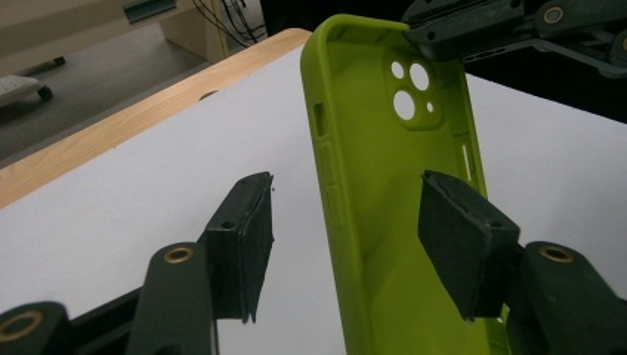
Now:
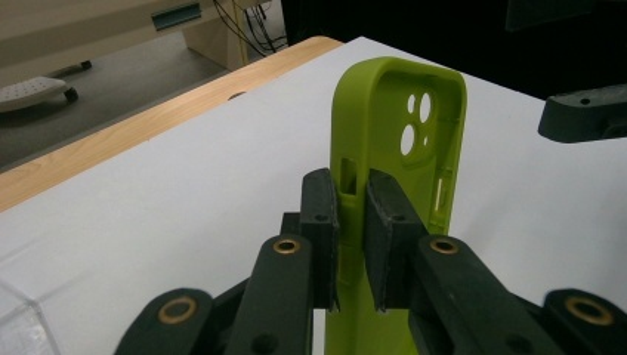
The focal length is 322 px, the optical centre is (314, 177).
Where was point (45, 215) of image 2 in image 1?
[5, 233]
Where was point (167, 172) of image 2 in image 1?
[135, 181]
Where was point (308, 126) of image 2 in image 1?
[280, 126]
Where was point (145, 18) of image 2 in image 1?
[117, 11]
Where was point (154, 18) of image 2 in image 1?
[126, 10]
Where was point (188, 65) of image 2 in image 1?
[167, 58]
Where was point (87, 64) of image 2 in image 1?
[61, 60]
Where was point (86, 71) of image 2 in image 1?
[60, 68]
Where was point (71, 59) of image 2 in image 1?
[41, 57]
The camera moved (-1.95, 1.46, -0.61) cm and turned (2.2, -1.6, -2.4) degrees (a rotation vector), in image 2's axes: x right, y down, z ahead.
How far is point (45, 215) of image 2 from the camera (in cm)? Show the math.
Match in image 1: (5, 233)
Lens distortion: small
Without the rotation = (5, 233) rotated by (-2.2, 1.6, 2.4) degrees = (18, 232)
Shift in x = 18 - 45 = -27 px
Pixels from centre = 18 - 314 = -296 px
Depth = (focal length * move right - pixels from centre * move ahead) / shift = (322 * (-1.95) - (-296) * (-0.61)) / (-27) = (-627.9 - 180.56) / (-27) = -808.46 / (-27) = 29.9 cm
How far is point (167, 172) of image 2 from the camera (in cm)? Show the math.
Match in image 1: (135, 181)
Lens distortion: small
Without the rotation = (135, 181) rotated by (-2.2, 1.6, 2.4) degrees = (146, 186)
Shift in x = 146 - 167 = -21 px
Pixels from centre = 146 - 314 = -168 px
Depth = (focal length * move right - pixels from centre * move ahead) / shift = (322 * (-1.95) - (-168) * (-0.61)) / (-21) = (-627.9 - 102.48) / (-21) = -730.38 / (-21) = 34.8 cm
